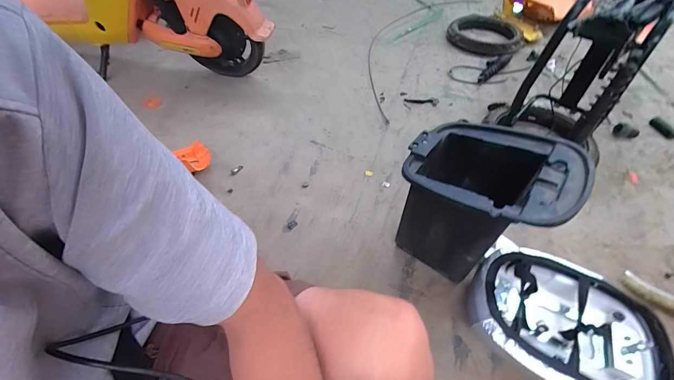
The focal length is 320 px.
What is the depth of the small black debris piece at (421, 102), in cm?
125.8
